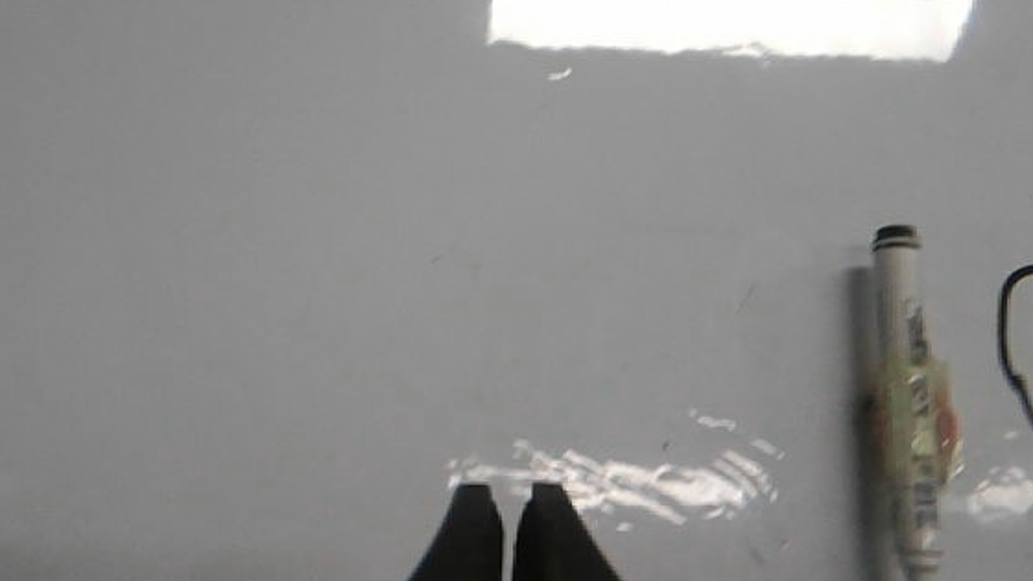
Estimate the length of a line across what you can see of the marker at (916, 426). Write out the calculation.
Physical size ~ 11.4 cm
Edges: (890, 225), (936, 571)
Size in the image = sqrt((936 - 890)**2 + (571 - 225)**2) = 349 px
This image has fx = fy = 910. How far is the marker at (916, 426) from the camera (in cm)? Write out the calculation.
Distance from the camera = focal length * physical size / size in the image = 910 * 11.4 / 349 = 29.7 cm
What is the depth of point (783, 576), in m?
0.304
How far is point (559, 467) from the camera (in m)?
0.306
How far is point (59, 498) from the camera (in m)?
0.289
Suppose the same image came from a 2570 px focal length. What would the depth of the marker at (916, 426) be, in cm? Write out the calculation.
Distance from the camera = focal length * physical size / size in the image = 2570 * 11.4 / 349 = 83.9 cm
